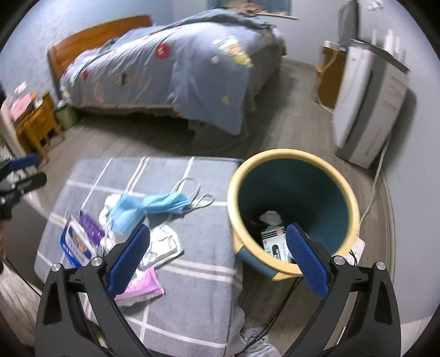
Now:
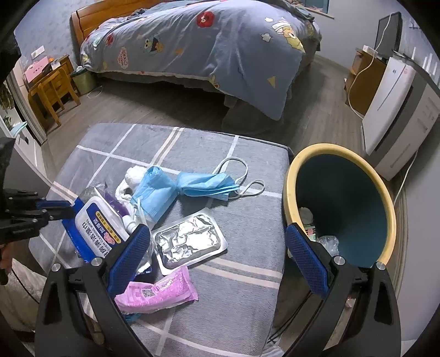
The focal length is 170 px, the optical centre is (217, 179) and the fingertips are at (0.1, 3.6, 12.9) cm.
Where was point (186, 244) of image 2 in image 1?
[151, 250]
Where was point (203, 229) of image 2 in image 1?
[164, 237]
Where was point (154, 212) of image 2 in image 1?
[125, 228]
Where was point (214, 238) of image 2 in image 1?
[172, 244]
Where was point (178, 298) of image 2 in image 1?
[149, 293]
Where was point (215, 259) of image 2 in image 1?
[175, 260]
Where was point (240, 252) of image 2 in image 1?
[194, 253]
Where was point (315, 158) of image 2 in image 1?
[262, 165]
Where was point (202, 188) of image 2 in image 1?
[160, 206]
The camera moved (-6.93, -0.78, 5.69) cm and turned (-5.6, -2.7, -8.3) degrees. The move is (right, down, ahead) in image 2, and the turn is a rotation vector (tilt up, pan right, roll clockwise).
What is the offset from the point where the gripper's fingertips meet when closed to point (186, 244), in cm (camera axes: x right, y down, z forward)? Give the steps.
Match in image 1: (151, 250)
Lens distortion: too large to triangulate
Estimated depth ≈ 20.6 cm
Right of the camera ≈ -4.1 cm
Down from the camera ≈ 8.4 cm
From the fingertips = (right, down, depth) - fingertips = (-4.1, 8.4, 20.6) - (0.1, 3.6, 12.9) = (-4.2, 4.8, 7.7) cm
Between the fingers? no
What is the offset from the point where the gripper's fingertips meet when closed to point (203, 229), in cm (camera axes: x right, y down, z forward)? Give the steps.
Match in image 1: (164, 237)
Lens distortion: too large to triangulate
Estimated depth ≈ 22.1 cm
Right of the camera ≈ -1.9 cm
Down from the camera ≈ 6.7 cm
From the fingertips = (right, down, depth) - fingertips = (-1.9, 6.7, 22.1) - (0.1, 3.6, 12.9) = (-2.0, 3.1, 9.2) cm
Between the fingers? no
